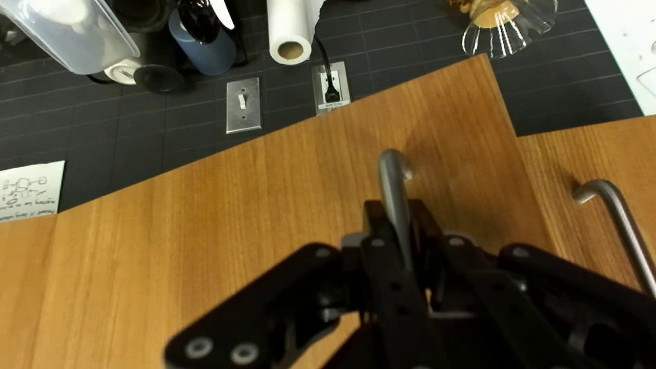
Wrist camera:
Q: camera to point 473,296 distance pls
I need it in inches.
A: Point 473,296 has a depth from the camera of 3.7 inches.
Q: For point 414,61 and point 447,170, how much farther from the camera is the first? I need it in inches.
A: Along the optical axis, point 414,61 is offset behind point 447,170 by 20.3 inches.
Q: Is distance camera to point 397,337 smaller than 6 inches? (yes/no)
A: Yes.
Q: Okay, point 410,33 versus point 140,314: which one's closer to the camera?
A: From the camera's viewpoint, the closer of point 410,33 and point 140,314 is point 140,314.
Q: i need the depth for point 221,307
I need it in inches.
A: Point 221,307 is at a depth of 3.7 inches.
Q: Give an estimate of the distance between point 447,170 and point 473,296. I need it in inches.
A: distance from point 447,170 to point 473,296 is roughly 3.6 inches
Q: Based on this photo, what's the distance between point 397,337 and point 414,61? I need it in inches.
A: The estimated distance from point 414,61 to point 397,337 is 26.9 inches.
